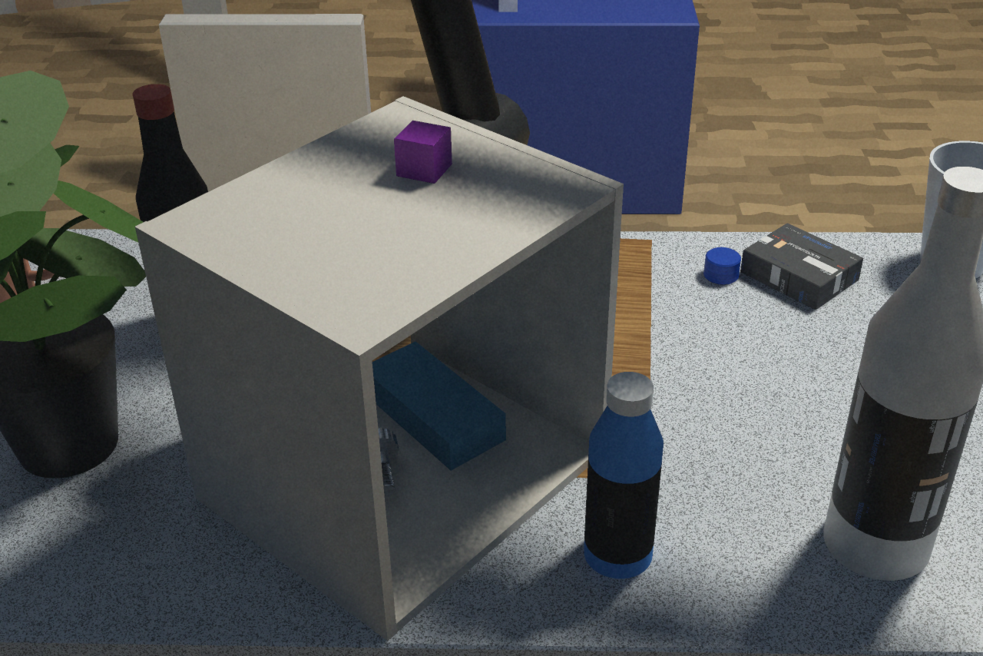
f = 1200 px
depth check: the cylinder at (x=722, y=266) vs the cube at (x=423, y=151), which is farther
The cylinder is deeper.

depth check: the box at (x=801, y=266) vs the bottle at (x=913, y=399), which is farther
The box is deeper.

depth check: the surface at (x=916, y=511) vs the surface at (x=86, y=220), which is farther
The surface at (x=86, y=220) is deeper.

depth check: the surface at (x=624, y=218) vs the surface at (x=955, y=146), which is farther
The surface at (x=624, y=218) is deeper.

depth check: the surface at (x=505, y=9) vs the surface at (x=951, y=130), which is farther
The surface at (x=951, y=130) is deeper.

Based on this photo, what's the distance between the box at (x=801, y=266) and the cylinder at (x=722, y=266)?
approx 7.2 cm

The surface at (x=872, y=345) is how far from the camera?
Depth: 75.7 cm.

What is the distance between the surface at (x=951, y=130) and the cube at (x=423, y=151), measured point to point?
Roughly 256.1 cm in a straight line.

